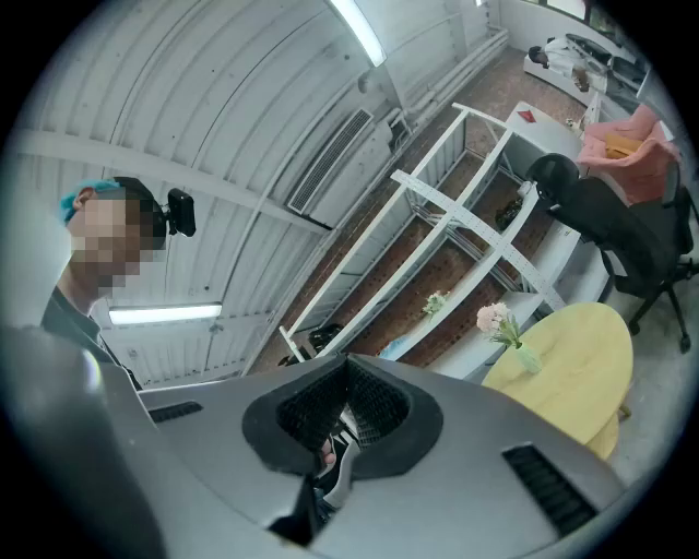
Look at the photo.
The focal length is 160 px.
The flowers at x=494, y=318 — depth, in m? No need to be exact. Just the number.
0.41
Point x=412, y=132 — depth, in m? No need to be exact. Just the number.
1.56
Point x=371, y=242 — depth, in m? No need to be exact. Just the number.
1.51
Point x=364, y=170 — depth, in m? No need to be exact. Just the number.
1.69
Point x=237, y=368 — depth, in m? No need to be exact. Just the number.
3.59
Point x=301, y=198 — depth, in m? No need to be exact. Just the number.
1.53
